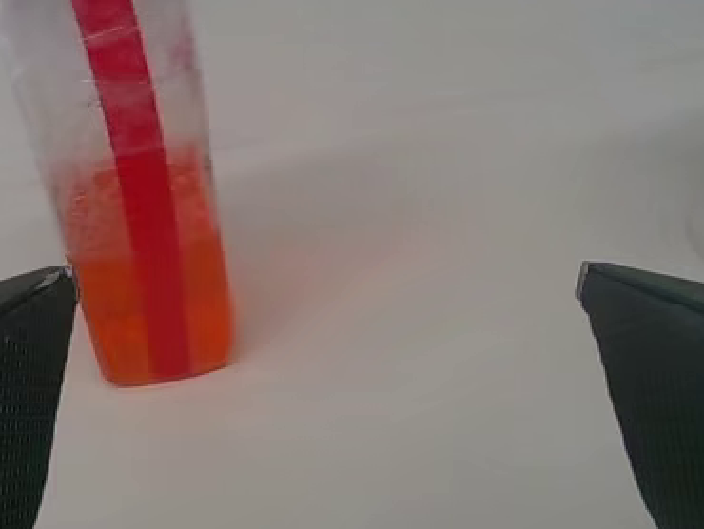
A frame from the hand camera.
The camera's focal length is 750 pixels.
**Check whether the spot at (621, 314) lies at a greater depth than the spot at (196, 354).
(1) No
(2) Yes**
(1)

**Check whether the spot at (377, 316) lies at a greater depth than the spot at (14, 391).
(1) No
(2) Yes**
(2)

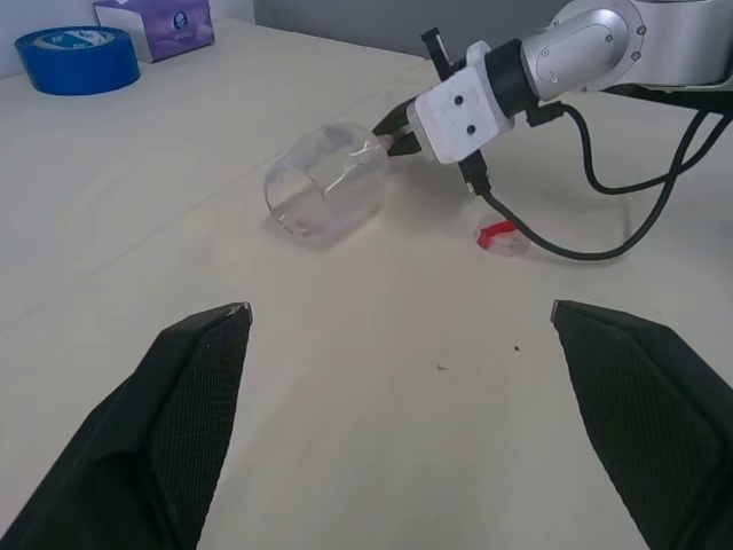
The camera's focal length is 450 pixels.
**Check whether the spot at (214, 385) lies at a greater depth than the spot at (292, 229).
(1) No
(2) Yes**
(1)

**Check whether the spot at (474, 73) lies at a greater depth than the spot at (38, 366).
(1) No
(2) Yes**
(2)

